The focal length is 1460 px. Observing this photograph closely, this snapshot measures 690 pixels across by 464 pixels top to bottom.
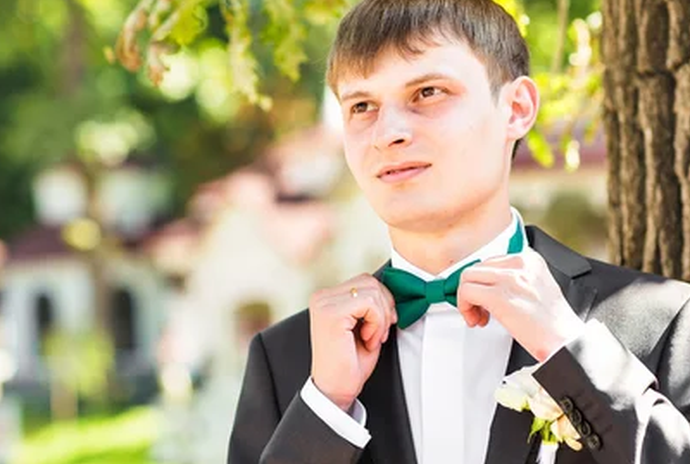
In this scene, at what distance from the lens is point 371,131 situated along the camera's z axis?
7.60ft

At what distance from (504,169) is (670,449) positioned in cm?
57

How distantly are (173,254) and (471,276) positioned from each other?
33.3 meters

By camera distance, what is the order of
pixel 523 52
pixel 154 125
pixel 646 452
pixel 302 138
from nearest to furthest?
pixel 646 452 → pixel 523 52 → pixel 302 138 → pixel 154 125

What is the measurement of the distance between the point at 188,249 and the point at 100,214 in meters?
2.88

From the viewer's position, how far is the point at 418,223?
2318 millimetres

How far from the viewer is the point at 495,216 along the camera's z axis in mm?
2382

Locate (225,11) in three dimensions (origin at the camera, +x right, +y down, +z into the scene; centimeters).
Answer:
(-28, -51, 338)

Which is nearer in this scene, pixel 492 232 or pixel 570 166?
pixel 492 232

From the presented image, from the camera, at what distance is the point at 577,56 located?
4.04m

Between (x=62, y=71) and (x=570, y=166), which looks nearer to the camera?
(x=570, y=166)

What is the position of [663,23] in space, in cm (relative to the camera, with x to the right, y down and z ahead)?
(65, -43, 299)

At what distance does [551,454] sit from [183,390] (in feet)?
68.6

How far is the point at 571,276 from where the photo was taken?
241 centimetres

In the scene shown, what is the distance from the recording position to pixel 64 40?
29.5 m

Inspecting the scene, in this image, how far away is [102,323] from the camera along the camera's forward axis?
32135 millimetres

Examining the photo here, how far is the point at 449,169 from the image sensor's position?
2281 millimetres

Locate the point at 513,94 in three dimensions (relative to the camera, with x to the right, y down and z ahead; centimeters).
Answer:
(28, -23, 242)

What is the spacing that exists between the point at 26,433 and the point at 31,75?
11672mm

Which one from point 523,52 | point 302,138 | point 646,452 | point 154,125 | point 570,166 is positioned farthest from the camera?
point 154,125

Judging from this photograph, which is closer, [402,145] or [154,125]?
[402,145]

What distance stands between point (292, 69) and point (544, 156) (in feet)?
2.45

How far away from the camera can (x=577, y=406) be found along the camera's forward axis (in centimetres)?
209
